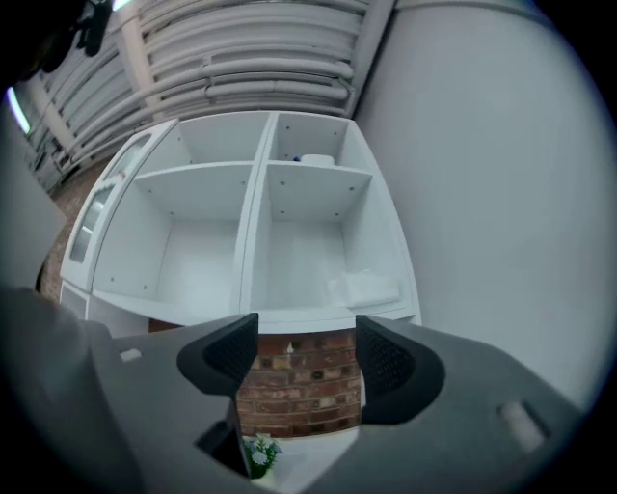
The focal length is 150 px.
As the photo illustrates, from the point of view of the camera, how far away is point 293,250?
1.577ft

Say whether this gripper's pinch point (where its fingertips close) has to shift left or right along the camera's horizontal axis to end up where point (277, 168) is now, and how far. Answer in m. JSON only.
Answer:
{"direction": "left", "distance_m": 0.057}

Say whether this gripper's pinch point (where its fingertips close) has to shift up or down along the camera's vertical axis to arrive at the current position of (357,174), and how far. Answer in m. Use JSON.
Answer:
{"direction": "up", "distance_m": 0.225}

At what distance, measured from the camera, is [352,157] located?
0.43 meters

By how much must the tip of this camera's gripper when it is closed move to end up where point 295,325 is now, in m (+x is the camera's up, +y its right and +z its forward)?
(-0.058, -0.007, 0.077)

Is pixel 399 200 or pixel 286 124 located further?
pixel 399 200

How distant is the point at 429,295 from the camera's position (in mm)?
396

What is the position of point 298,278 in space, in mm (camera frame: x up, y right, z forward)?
(-106, -24, 450)

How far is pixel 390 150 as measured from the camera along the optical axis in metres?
0.61

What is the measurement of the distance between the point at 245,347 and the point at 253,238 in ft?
0.57

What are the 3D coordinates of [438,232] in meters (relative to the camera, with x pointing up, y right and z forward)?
(0.043, 0.440, 0.385)

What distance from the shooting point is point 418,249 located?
1.521 feet

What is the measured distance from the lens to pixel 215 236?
0.46 meters

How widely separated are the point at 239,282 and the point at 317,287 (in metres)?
0.29

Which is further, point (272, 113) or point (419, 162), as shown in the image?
point (419, 162)

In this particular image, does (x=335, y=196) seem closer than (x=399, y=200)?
Yes

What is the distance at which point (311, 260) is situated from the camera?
47.6 cm

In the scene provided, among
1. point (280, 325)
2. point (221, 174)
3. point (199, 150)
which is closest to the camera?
point (280, 325)

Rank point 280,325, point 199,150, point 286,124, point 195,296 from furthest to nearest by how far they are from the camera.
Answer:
point 199,150 > point 286,124 > point 195,296 > point 280,325

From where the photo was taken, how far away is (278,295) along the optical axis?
0.42 m

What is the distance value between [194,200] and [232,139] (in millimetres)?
311

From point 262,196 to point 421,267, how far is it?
1.852 feet

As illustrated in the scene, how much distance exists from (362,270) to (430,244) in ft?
0.94

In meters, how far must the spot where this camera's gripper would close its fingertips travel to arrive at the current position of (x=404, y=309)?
0.21

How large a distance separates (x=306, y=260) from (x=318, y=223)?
0.15m

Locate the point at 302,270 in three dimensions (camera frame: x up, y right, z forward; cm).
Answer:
(-8.3, -1.2, 46.0)

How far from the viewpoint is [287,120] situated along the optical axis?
0.42m
